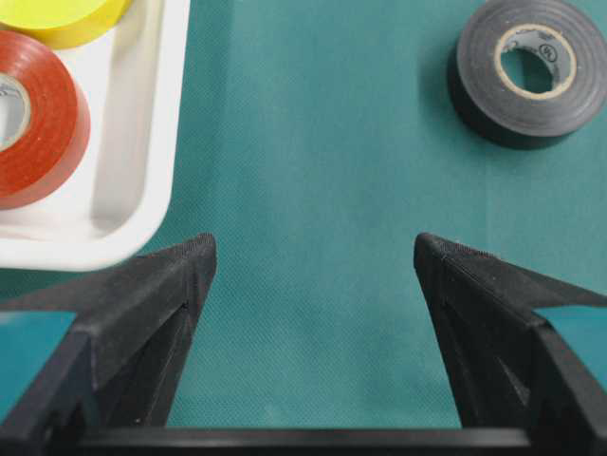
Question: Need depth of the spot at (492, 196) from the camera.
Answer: around 27.1 centimeters

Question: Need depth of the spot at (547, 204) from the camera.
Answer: around 27.2 centimeters

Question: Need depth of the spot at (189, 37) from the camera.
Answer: around 28.2 centimeters

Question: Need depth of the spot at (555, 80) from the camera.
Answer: around 28.2 centimeters

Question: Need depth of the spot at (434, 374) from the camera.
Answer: around 25.1 centimeters

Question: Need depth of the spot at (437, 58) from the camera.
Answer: around 28.6 centimeters

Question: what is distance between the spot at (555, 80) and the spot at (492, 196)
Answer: around 6.5 centimeters

